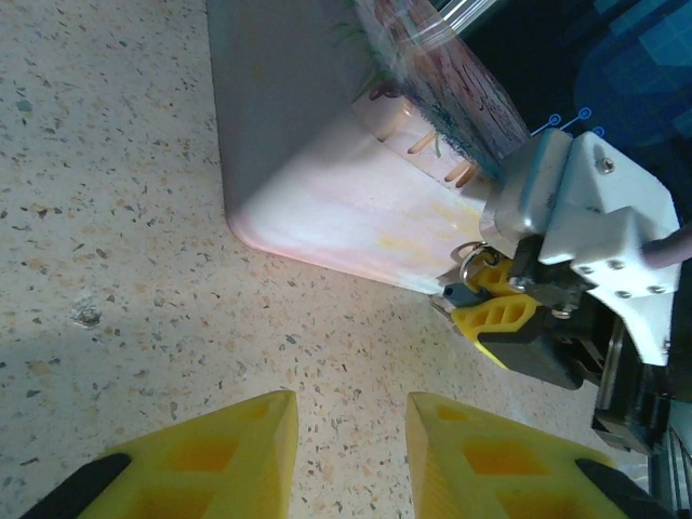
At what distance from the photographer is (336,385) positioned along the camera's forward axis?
171mm

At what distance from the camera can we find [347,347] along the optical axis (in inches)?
7.39

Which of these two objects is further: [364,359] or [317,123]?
[364,359]

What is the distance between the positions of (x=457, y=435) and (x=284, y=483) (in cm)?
3.4

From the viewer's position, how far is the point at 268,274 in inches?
6.86

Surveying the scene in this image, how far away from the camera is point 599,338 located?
0.538 feet

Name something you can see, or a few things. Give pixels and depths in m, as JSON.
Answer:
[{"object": "padlock", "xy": [462, 290], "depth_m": 0.224}]

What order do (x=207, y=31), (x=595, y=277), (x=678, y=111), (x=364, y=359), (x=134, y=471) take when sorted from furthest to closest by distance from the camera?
1. (x=678, y=111)
2. (x=207, y=31)
3. (x=364, y=359)
4. (x=595, y=277)
5. (x=134, y=471)

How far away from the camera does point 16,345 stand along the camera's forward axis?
0.331ft

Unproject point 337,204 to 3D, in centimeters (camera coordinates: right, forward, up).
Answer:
(-0.3, 14.9, 1.9)

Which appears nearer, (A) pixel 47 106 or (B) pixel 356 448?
(A) pixel 47 106

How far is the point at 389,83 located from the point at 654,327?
0.392 ft

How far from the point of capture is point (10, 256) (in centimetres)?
10.9

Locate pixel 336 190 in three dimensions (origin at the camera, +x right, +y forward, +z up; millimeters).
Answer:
(-3, 142, 23)

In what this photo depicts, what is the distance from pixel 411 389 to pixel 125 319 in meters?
0.136

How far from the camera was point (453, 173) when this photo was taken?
0.457ft

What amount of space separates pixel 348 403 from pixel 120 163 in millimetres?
125

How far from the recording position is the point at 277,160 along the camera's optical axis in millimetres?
145
